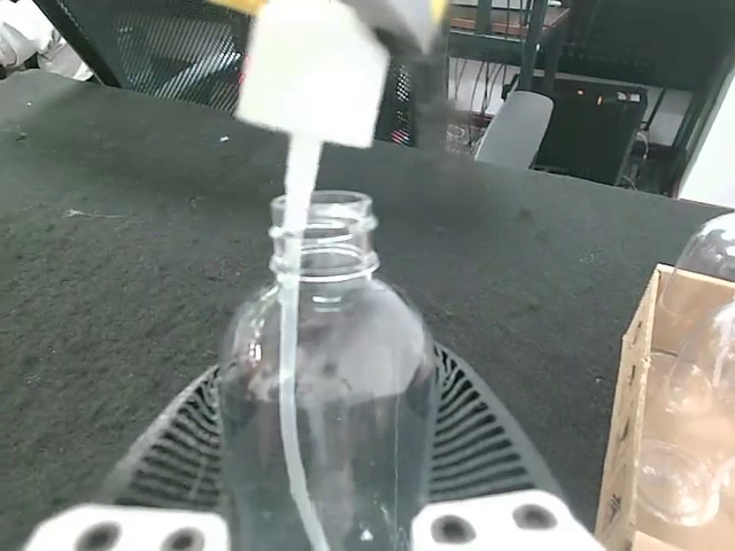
Q: Where along the depth axis is the spot at pixel <726, 132>, counting from the camera in millimeters?
A: 1641
Q: what depth is the open bottle at <327, 380> at
Report lengths in millimeters.
A: 119
Q: Does the camera see the spot at pixel <612, 327> at a greater distance than the spot at pixel <337, 289>?
A: yes
Q: how far away is the spot at pixel <230, 167> from the camera in this shot
Report lengths in millimeters.
A: 476
Q: Range to the spot at pixel <173, 35> in millimeters?
A: 830
